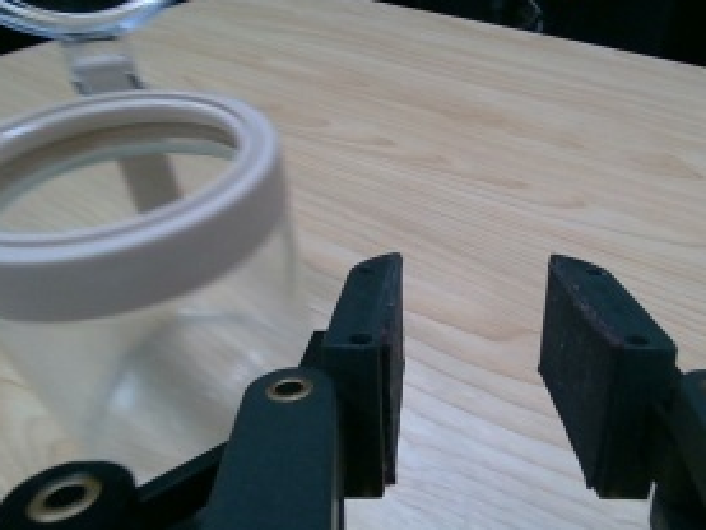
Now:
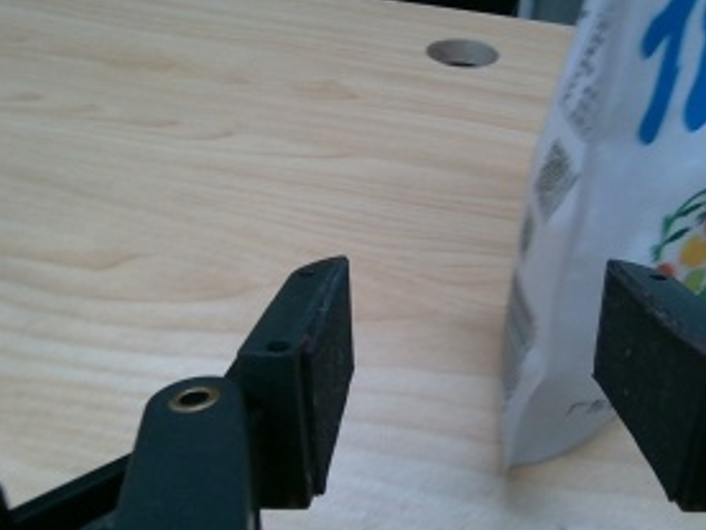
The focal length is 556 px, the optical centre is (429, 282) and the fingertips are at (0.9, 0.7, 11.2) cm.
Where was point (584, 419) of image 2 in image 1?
out of view
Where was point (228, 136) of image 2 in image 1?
[581, 207]
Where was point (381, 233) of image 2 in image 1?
out of view
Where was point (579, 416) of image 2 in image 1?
out of view
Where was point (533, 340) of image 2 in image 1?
out of view
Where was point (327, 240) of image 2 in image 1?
out of view
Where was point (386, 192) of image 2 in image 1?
out of view
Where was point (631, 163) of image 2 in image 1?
out of view
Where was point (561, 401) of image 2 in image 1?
out of view
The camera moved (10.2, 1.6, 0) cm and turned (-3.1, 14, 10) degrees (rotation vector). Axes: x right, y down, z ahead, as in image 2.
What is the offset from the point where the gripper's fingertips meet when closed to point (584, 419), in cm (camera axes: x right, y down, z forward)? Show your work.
Match in image 1: out of view, so can't triangulate
Depth ≈ 15.9 cm
Right of the camera = (x − centre x) × depth ÷ focal length = (584 − 429) × 15.9 ÷ 556 = 4.4 cm
Down from the camera = (y − centre y) × depth ÷ focal length = (419 − 282) × 15.9 ÷ 556 = 3.9 cm
Offset = (right, down, depth) − fingertips = (4.4, 3.9, 15.9) − (0.9, 0.7, 11.2) = (3.5, 3.2, 4.7) cm
Would closing now pinch that exact spot? no
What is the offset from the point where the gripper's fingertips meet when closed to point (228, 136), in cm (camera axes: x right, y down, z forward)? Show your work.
Match in image 1: (581, 207)
Lens distortion: small
Corrected for the turn = (581, 207) rotated by (3.1, -14, -10) degrees = (426, 166)
Shift in x = 426 − 228 = 198 px
Pixels from centre = 426 − 429 = -3 px
Depth = (focal length × move right − pixels from centre × move ahead) ÷ shift = (556 × 10.2 − (-3) × 0) ÷ 198 = (5671.2 − 0) ÷ 198 = 5671.2 ÷ 198 = 28.6 cm
Right of the camera = (x − centre x) × depth ÷ focal length = (228 − 429) × 28.6 ÷ 556 = -10.3 cm
Down from the camera = (y − centre y) × depth ÷ focal length = (136 − 282) × 28.6 ÷ 556 = -7.5 cm
Offset = (right, down, depth) − fingertips = (-10.3, -7.5, 28.6) − (0.9, 0.7, 11.2) = (-11.2, -8.2, 17.4) cm
Would closing now pinch that exact spot? no
